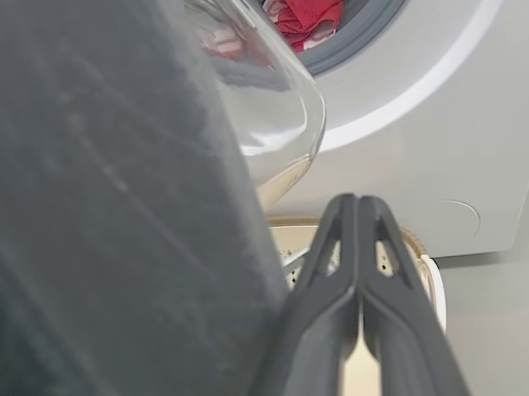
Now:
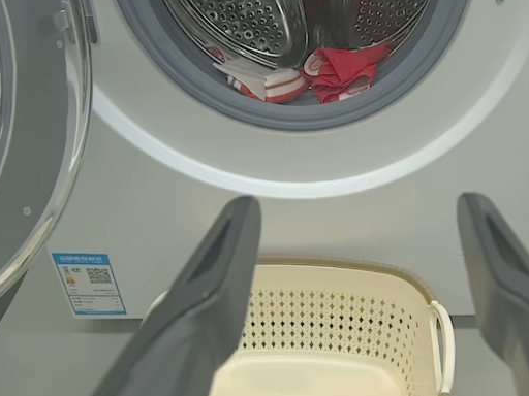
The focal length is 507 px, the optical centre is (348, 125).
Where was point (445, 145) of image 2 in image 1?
[426, 88]
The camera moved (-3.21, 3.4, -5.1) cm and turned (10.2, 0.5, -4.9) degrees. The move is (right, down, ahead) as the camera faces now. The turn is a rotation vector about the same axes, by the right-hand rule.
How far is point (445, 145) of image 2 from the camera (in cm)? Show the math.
Same point in image 1: (426, 88)
Lens distortion: small
Corrected for the turn = (426, 88) rotated by (-10.2, -0.5, 4.9) degrees = (421, 185)
Parallax in y = 185 - 145 = 40 px
Pixels from centre = 185 - 125 = 60 px
Depth = (focal length * move down - pixels from centre * move ahead) / parallax = (507 * 3.4 - 60 * (-5.1)) / 40 = (1723.8 - (-306)) / 40 = 2029.8 / 40 = 50.7 cm
